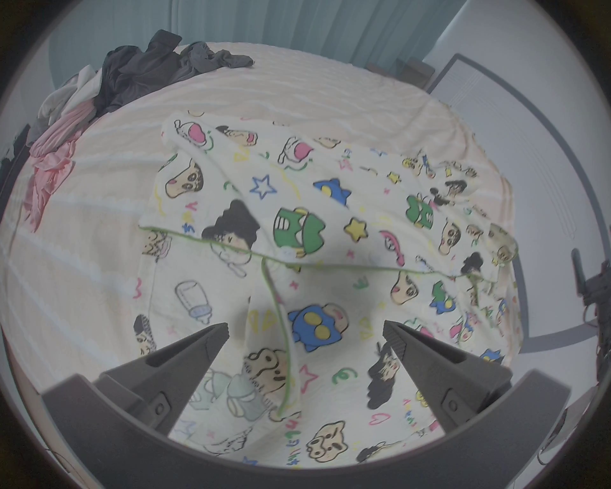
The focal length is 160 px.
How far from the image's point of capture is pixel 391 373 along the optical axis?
123 mm

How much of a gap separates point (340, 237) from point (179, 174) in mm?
174

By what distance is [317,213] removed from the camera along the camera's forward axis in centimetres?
16.6

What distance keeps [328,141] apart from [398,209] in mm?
138

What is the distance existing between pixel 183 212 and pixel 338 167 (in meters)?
0.18

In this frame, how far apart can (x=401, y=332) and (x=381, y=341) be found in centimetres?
7.7

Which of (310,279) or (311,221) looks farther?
(311,221)

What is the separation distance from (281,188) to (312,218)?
0.05 m

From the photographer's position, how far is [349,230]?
0.549 ft

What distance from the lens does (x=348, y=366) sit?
0.12 metres

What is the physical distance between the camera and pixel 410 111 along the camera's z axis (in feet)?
1.24

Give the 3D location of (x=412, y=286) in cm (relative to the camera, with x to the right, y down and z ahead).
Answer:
(12.1, 4.6, 16.0)

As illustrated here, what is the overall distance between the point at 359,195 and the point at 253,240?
131 millimetres

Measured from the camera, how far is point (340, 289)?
14.2 cm

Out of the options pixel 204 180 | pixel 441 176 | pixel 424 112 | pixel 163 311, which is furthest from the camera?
pixel 424 112

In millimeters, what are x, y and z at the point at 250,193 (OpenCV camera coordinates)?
(-53, -51, 156)

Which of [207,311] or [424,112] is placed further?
[424,112]

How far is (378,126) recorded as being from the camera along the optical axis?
0.965 ft

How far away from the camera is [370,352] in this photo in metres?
0.13

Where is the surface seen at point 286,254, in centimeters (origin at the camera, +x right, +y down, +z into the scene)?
(-1.6, 0.9, 14.5)

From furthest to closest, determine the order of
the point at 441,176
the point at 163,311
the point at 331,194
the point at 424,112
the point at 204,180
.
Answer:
the point at 424,112
the point at 441,176
the point at 331,194
the point at 204,180
the point at 163,311

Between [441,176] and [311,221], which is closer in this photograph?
[311,221]

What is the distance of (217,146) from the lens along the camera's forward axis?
0.17 meters
